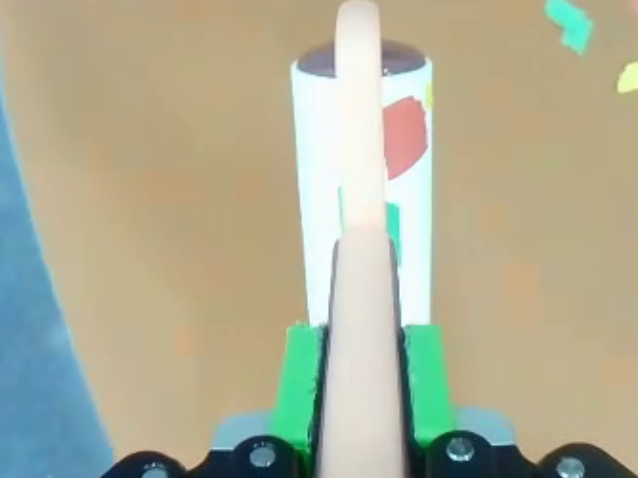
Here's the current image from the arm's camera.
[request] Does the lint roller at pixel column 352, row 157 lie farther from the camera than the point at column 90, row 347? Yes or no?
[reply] No
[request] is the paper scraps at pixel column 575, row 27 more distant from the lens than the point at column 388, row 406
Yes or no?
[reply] Yes
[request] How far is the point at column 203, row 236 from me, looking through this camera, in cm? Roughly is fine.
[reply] ~43 cm
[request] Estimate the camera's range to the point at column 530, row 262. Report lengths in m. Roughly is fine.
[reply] ~0.43 m
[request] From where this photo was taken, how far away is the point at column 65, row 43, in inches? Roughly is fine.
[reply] ~16 in
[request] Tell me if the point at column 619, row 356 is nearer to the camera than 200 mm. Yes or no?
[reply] No
